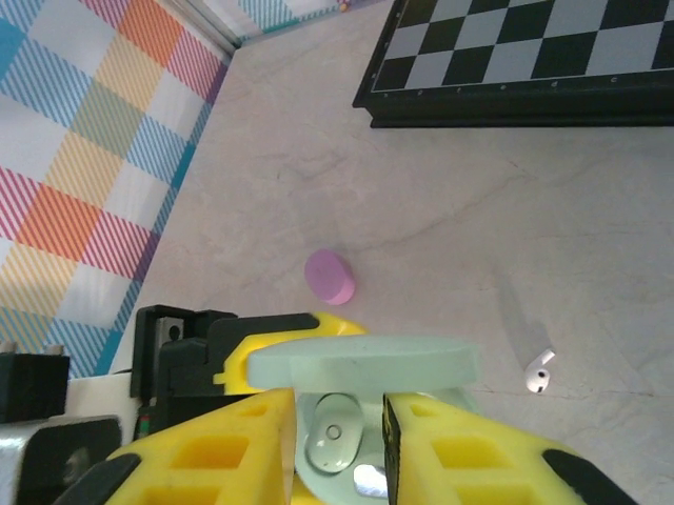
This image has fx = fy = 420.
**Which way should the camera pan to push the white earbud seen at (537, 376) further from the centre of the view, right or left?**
left

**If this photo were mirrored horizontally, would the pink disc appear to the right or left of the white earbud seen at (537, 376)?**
right

